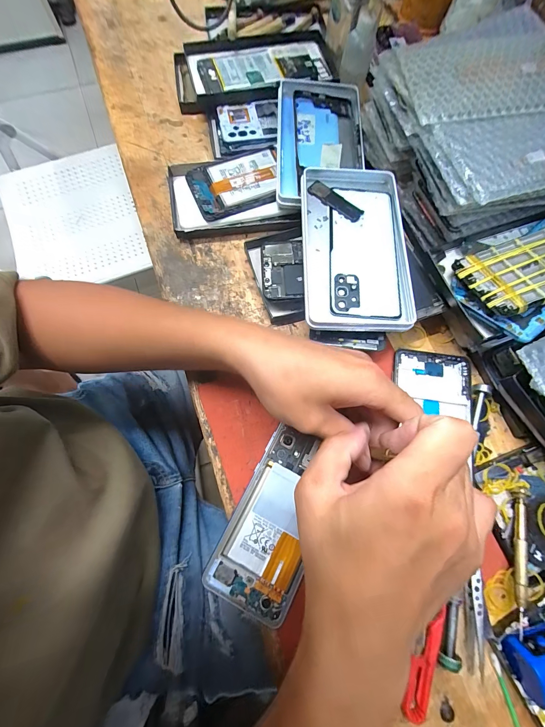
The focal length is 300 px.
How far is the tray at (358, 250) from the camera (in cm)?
30.5
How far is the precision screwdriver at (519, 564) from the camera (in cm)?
25.1
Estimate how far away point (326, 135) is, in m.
0.34
